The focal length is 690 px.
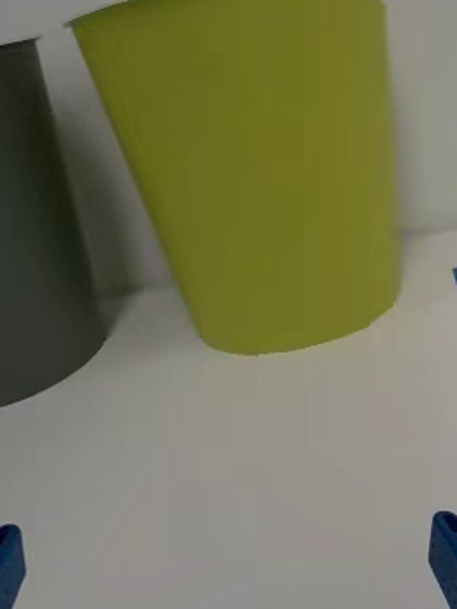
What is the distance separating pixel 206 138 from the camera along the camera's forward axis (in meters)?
0.41

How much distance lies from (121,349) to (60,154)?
0.15 metres

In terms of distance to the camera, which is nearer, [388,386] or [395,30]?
[388,386]

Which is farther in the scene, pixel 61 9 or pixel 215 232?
pixel 61 9

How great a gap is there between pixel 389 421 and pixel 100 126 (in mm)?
364

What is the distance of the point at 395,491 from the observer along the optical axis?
1.006 feet

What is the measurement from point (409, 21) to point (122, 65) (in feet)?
0.81

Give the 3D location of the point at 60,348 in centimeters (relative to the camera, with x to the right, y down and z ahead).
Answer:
(-12.4, 3.2, 50.2)

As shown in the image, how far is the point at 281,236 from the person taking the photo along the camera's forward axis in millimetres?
427

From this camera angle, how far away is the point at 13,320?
1.557 ft

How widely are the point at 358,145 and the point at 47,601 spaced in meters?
0.30

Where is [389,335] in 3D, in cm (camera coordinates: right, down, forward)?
(10.5, 2.1, 44.5)

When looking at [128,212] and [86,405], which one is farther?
[128,212]

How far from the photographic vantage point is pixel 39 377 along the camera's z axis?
1.627 feet

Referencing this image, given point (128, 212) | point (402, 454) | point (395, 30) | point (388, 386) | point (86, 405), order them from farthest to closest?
point (128, 212), point (395, 30), point (86, 405), point (388, 386), point (402, 454)

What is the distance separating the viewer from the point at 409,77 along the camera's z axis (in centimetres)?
54.5

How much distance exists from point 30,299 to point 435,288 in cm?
28.7

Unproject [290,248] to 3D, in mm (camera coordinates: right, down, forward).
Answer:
(39, -34, 431)

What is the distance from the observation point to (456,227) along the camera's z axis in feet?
1.95

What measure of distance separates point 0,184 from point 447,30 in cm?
34.9

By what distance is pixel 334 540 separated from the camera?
0.942ft

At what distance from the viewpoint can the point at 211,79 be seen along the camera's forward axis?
0.39m

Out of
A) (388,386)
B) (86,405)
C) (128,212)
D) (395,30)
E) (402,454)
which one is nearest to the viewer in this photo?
(402,454)
